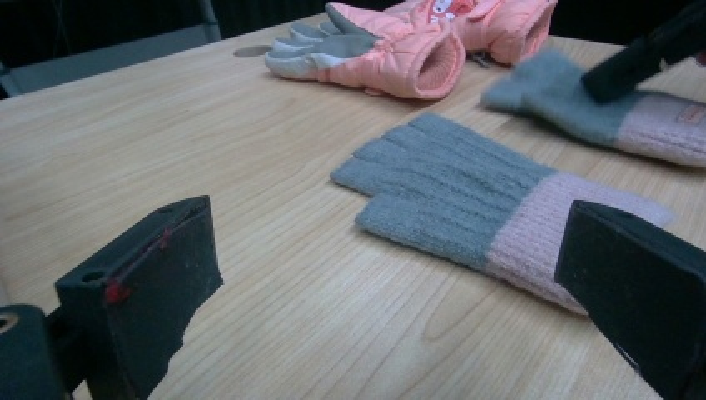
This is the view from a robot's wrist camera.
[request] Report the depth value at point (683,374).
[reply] 6.2cm
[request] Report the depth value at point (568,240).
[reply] 8.9cm
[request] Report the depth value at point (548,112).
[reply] 25.3cm
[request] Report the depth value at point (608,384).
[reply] 12.0cm
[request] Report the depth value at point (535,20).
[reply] 32.3cm
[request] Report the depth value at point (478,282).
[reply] 15.6cm
